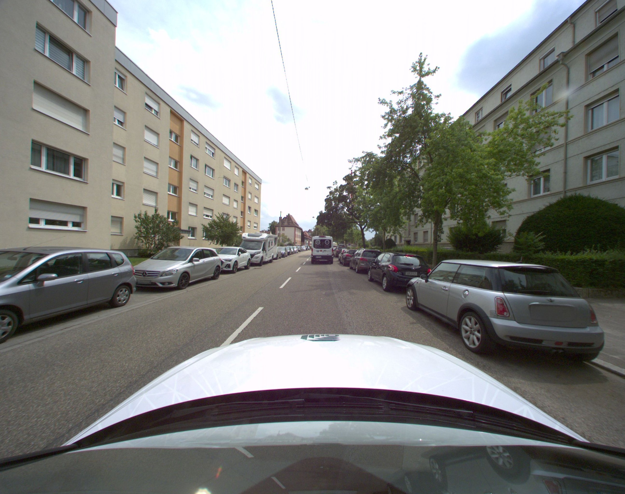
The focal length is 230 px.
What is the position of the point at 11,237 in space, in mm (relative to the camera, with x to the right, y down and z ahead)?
(-13527, -366, 10364)

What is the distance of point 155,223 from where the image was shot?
62.1 ft

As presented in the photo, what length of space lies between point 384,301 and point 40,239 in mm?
16165

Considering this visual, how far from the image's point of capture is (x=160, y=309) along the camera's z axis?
5.85m

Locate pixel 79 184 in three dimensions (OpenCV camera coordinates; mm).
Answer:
(-13233, -3370, 13052)

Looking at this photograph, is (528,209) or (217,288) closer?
(217,288)

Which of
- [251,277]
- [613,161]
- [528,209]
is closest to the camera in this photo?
[251,277]

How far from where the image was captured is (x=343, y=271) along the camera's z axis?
15.1 metres

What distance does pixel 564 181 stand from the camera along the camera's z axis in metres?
14.8

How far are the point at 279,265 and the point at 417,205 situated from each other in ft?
38.0

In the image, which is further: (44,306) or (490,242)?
(490,242)

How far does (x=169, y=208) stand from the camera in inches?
951

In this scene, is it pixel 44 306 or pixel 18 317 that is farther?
pixel 44 306

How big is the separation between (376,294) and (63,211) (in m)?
16.5

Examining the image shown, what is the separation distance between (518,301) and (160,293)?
925cm

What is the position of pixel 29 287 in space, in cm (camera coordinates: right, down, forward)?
(-511, 73, 415)

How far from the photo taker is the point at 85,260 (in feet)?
19.4

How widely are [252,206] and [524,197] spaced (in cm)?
4145

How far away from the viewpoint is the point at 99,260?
619cm

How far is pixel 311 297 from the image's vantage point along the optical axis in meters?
7.14

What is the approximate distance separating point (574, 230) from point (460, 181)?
4.41 meters

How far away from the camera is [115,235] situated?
17875 millimetres

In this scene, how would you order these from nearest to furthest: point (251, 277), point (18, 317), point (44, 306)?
point (18, 317), point (44, 306), point (251, 277)
